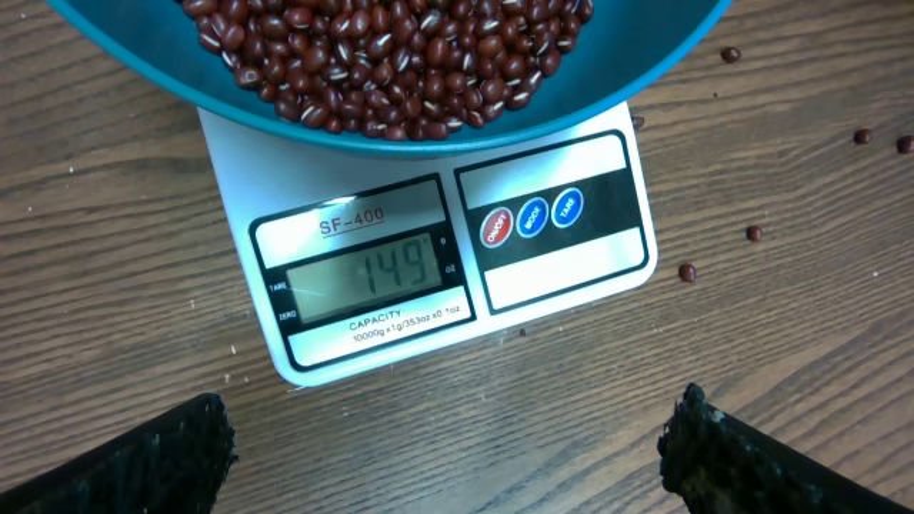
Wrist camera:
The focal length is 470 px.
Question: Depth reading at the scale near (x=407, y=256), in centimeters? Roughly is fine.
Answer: 17 cm

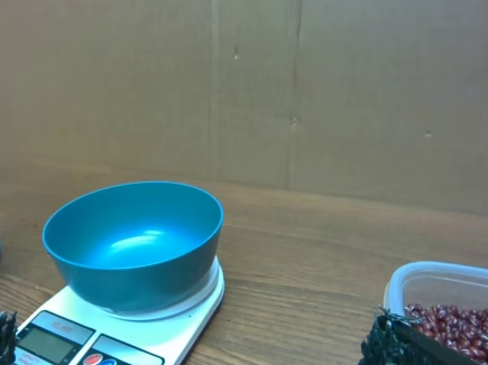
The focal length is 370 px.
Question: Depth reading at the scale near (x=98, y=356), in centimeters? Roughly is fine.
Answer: 30 cm

